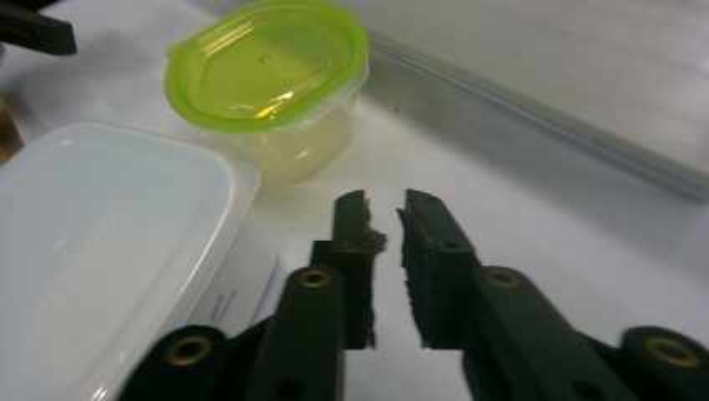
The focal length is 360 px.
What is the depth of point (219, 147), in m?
0.242
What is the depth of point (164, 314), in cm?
11.6
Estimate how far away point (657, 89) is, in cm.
19.6
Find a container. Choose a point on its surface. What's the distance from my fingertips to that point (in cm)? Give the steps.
Where the fingertips would meet: pixel (382, 221), depth ≈ 11.2 cm
Container: pixel (266, 72), depth ≈ 19.2 cm
Forward = object depth − fingertip depth = 19.2 − 11.2 = 8.0 cm
Right of the fingertips ≈ -5.5 cm
Down from the fingertips ≈ -7.4 cm
Total distance = √(forward² + right² + down²) = √(8.0² + (-5.5)² + (-7.4)²) = 12.2 cm
